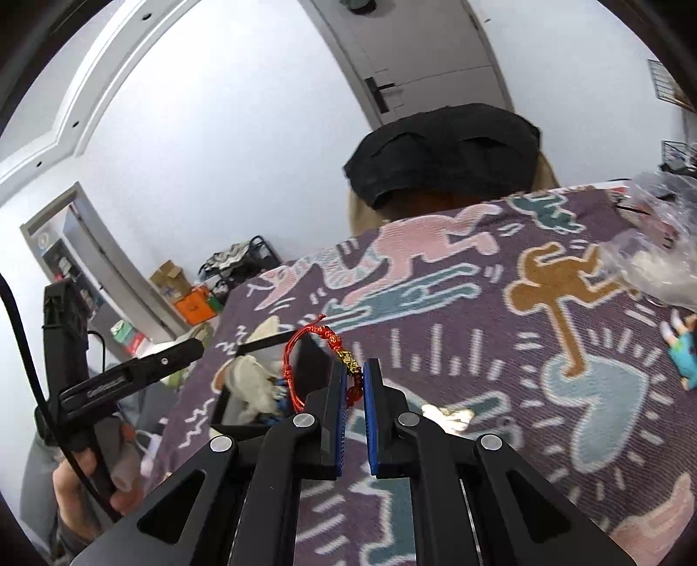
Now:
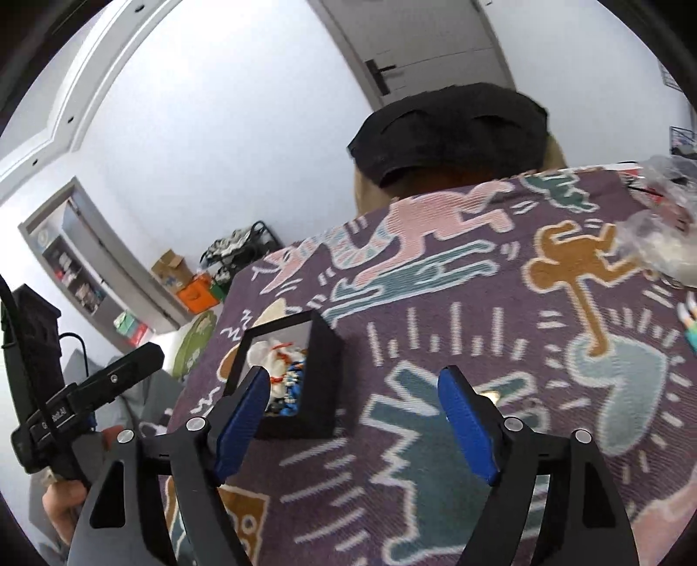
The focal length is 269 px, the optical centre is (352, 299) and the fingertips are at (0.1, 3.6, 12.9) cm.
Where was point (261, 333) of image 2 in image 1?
[254, 349]
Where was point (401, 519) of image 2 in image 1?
[378, 526]
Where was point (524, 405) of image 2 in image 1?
[498, 423]
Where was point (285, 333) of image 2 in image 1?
[276, 349]
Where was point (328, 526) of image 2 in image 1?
[310, 530]
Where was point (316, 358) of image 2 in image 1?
[304, 374]
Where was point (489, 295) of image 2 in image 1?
[470, 317]
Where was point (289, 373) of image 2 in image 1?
[279, 388]
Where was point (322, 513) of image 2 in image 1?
[305, 518]
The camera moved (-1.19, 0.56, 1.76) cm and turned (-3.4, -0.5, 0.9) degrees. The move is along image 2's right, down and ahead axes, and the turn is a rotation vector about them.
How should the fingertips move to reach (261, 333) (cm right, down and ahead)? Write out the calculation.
Match in image 1: (254, 349)
Lens distortion: small
With the camera's turn undone = (254, 349) rotated by (3.4, 0.5, -0.9) degrees = (258, 334)
Shift in x = 258 - 261 = -3 px, too small to triangulate
Estimated depth ≈ 30.4 cm
Right of the camera ≈ -10.8 cm
Down from the camera ≈ 4.0 cm
From the fingertips = (right, down, depth) - fingertips = (-10.8, 4.0, 30.4) - (0.1, 3.6, 12.9) = (-10.9, 0.4, 17.5) cm
Between the fingers? no
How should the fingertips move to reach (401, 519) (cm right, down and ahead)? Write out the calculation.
Match in image 1: (378, 526)
Lens distortion: too large to triangulate
Estimated depth ≈ 14.8 cm
Right of the camera ≈ 3.7 cm
Down from the camera ≈ 16.4 cm
From the fingertips = (right, down, depth) - fingertips = (3.7, 16.4, 14.8) - (0.1, 3.6, 12.9) = (3.6, 12.8, 1.9) cm
Between the fingers? no
